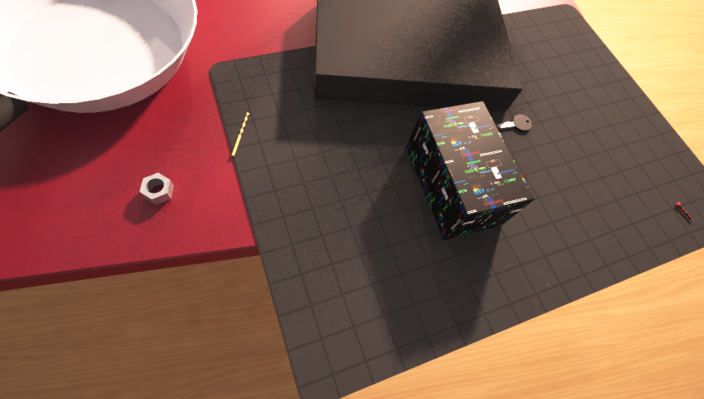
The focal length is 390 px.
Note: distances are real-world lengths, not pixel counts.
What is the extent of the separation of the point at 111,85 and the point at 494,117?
454mm

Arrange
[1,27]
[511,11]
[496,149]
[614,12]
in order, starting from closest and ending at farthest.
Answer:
[496,149]
[1,27]
[511,11]
[614,12]

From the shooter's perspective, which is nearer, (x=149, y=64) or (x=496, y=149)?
(x=496, y=149)

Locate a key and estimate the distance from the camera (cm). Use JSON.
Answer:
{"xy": [517, 124], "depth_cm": 48.6}

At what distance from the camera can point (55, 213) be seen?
0.373 metres

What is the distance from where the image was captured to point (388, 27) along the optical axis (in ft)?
1.565

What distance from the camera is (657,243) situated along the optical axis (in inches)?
17.33

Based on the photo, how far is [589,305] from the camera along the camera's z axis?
3.556ft

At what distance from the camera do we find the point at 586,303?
1085 millimetres

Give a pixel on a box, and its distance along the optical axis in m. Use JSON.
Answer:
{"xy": [414, 53], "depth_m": 0.464}

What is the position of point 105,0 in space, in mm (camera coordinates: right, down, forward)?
(-311, -252, 493)

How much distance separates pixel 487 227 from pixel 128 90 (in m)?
0.395

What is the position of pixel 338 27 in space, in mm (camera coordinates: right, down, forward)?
(-16, -205, 467)

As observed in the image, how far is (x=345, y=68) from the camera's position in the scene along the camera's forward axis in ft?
1.444

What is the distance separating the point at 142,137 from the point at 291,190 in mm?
172

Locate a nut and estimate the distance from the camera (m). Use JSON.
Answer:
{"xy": [154, 182], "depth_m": 0.392}

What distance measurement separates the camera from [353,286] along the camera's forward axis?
37.7cm

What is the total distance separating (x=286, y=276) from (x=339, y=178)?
0.121 m

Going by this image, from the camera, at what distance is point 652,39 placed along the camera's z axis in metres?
1.631

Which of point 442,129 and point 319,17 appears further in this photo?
point 319,17
